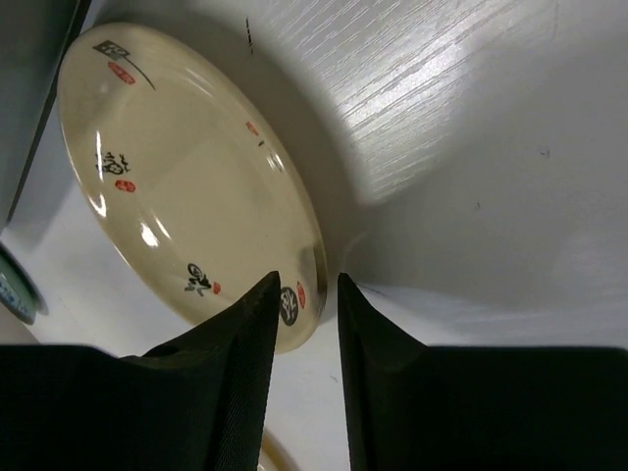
Input: Can you tell me which is farther away, the spot at (367, 336) or the spot at (104, 344)?
Output: spot at (104, 344)
Input: is the spot at (163, 111) closer than 10 centimetres to the camera
Output: No.
Input: Say how much deeper the spot at (78, 233) sits than the spot at (498, 150). Report lengths in cm. Digits only.
Output: 19.4
Input: Estimate the distance from the camera to the spot at (368, 198). Report lengths in cm. Digits only.
Output: 12.7
Input: Could you check if the spot at (292, 260) is closer to the camera than 30 centimetres?
Output: Yes.
